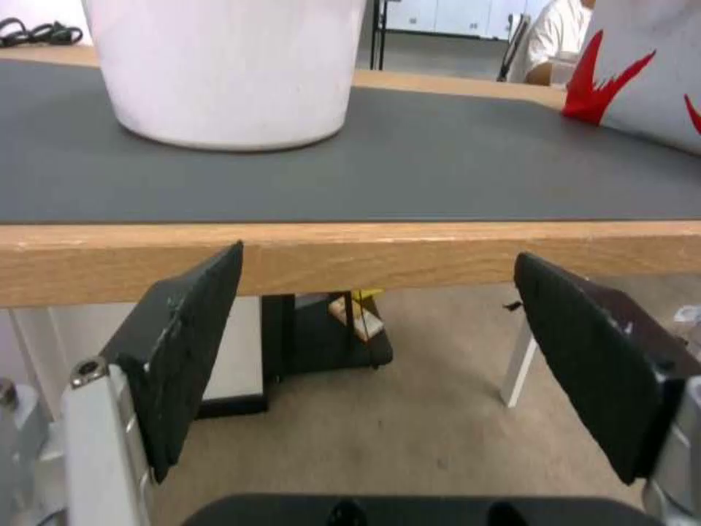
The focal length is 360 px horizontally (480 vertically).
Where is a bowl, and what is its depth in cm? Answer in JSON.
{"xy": [227, 69], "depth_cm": 23.5}
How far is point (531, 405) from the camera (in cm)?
121.7
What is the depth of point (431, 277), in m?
0.216
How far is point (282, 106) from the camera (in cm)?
26.1
